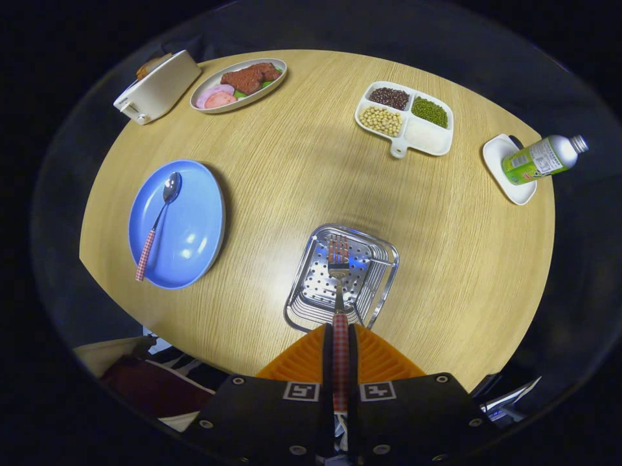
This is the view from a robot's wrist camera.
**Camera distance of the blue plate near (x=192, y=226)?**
27.4 cm.

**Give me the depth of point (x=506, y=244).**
22.8 cm.

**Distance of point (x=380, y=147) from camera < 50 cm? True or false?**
True.

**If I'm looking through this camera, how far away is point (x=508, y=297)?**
21.7 cm.

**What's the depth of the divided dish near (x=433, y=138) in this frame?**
24.2 cm.

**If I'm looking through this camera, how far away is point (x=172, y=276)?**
26.5 cm.

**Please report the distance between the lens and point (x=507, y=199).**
23.3 cm.

